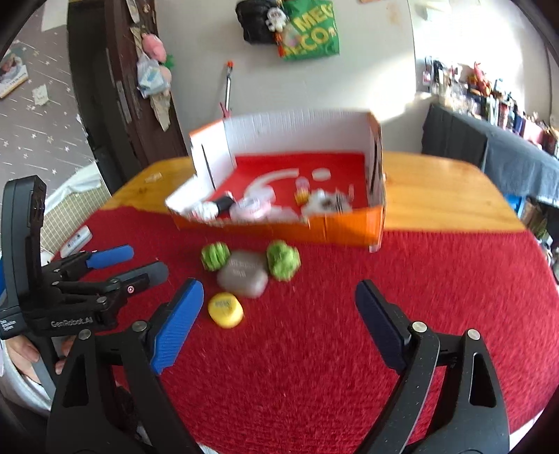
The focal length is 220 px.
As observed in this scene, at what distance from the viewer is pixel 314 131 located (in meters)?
0.34

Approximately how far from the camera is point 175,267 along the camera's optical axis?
0.736ft

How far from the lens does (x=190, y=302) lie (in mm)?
93

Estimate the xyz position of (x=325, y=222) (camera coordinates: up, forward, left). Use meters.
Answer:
(0.005, 0.188, -0.042)

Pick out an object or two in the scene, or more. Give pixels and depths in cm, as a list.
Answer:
- yellow cap (225,310): 16.0 cm
- grey case (243,274): 18.7 cm
- red mat (349,332): 14.6 cm
- wooden table (437,196): 26.3 cm

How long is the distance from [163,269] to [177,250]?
71 mm

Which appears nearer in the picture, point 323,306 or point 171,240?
point 323,306

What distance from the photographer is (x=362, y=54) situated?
0.83 meters

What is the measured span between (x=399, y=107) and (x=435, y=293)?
1.26 m

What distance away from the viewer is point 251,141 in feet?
1.21

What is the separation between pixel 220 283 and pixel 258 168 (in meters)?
0.26

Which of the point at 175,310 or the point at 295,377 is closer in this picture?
the point at 175,310

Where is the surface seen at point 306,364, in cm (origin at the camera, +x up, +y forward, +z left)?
(-9.9, 13.3, -2.0)

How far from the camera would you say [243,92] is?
43.07 inches

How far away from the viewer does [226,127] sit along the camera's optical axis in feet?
1.17

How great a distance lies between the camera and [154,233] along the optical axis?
0.932 feet

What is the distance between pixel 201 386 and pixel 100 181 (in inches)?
54.48
